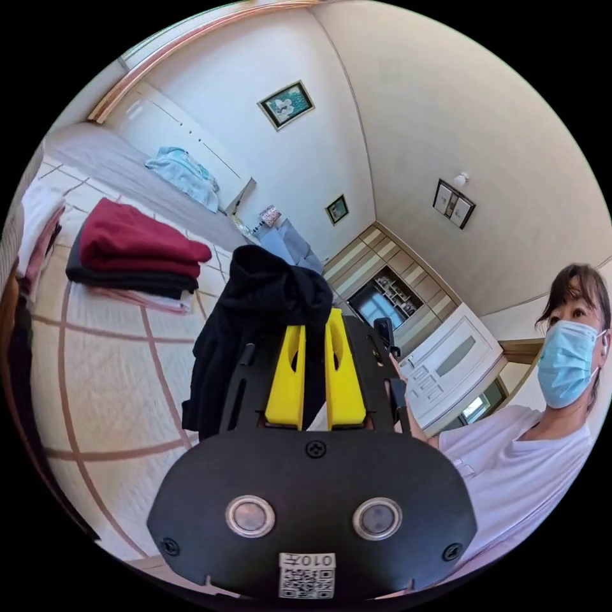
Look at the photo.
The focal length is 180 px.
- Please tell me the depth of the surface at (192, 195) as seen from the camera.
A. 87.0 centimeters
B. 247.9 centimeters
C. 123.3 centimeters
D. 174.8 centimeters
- C
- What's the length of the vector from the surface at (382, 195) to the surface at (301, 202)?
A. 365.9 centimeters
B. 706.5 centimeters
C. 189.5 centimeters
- C
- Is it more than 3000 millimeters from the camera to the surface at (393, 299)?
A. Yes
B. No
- A
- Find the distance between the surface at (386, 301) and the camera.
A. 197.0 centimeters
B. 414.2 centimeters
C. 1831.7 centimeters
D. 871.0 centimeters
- B
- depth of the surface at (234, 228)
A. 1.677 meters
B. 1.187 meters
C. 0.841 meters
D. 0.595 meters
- A
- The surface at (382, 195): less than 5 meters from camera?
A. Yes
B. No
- A
